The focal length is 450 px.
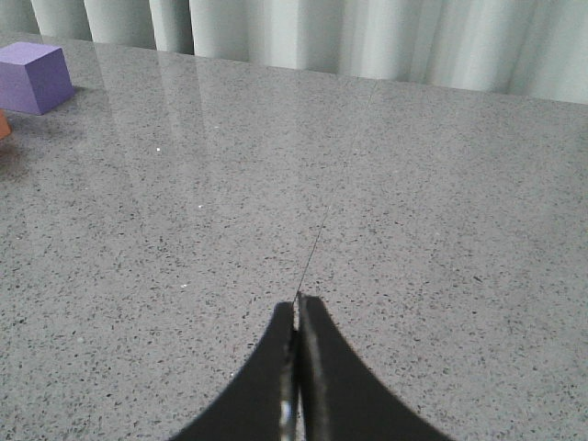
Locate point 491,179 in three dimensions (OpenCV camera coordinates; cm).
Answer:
(19.5, -2.9, 44.1)

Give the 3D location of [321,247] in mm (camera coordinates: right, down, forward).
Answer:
(24, 30, 358)

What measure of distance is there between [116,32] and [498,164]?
1.970 ft

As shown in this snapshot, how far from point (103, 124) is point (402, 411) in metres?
0.51

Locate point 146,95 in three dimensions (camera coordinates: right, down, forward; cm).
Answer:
(-18.2, -14.5, 57.3)

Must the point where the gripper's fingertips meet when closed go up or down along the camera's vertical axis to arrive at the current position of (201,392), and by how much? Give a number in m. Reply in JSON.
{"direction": "down", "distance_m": 0.073}

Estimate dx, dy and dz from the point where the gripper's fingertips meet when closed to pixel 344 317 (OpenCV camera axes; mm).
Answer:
(33, 40, 188)

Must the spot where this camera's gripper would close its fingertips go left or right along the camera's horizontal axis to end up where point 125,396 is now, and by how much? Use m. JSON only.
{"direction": "left", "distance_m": 0.096}

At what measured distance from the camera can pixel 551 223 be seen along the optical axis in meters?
0.39

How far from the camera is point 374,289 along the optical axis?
325 mm

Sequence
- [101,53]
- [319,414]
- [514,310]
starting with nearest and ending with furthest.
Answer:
1. [319,414]
2. [514,310]
3. [101,53]

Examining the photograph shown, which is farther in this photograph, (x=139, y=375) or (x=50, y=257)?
(x=50, y=257)

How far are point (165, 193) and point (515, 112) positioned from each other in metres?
0.43

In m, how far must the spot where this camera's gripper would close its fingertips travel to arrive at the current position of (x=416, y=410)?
0.17

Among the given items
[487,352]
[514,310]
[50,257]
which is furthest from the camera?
[50,257]

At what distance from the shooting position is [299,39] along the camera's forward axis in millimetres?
630

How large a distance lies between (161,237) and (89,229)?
0.06m

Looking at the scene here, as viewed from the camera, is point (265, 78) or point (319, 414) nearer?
point (319, 414)

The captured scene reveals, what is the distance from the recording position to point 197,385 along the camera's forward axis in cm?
26.4

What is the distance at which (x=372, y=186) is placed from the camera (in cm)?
42.6

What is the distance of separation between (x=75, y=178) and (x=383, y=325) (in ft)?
1.02

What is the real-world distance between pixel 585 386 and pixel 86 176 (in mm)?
422

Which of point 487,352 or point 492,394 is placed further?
point 487,352

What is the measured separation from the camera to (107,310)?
30.5cm

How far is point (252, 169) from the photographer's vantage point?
44.5cm

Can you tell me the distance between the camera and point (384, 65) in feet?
2.08

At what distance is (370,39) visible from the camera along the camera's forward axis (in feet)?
2.06
